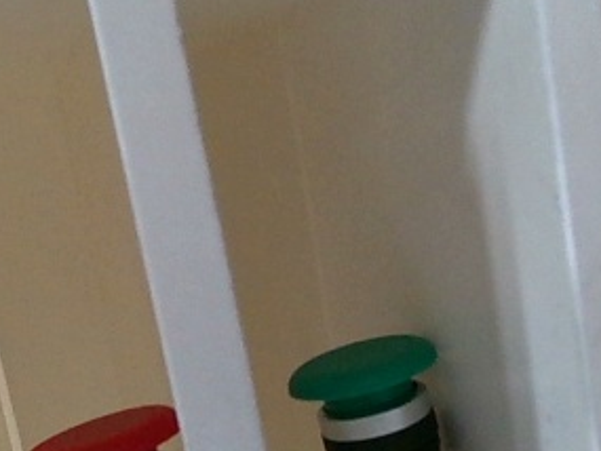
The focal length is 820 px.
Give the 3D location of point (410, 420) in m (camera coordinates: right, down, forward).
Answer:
(0.027, 0.048, 0.201)

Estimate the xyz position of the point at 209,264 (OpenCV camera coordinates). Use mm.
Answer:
(-14, 6, 121)

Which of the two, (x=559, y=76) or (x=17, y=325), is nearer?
(x=559, y=76)

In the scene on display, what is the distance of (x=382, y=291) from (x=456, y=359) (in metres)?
0.042

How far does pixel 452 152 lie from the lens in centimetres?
16.9

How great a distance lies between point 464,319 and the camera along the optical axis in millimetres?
183

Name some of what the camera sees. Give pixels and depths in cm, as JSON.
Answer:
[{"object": "green-capped button", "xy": [365, 380], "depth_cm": 20.2}]

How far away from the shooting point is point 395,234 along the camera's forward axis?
21.2cm

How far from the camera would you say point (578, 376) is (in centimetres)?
14.0

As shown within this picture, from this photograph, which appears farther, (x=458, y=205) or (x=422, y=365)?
(x=422, y=365)

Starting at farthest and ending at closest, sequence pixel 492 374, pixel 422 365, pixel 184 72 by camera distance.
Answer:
pixel 422 365, pixel 492 374, pixel 184 72

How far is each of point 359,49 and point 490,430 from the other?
0.095 m

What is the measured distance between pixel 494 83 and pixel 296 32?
0.110 metres

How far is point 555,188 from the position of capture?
0.135 m

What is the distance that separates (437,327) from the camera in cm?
20.0

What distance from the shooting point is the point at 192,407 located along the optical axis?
0.408 ft

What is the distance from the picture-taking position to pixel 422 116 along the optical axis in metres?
0.178

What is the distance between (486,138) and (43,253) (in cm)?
30.3
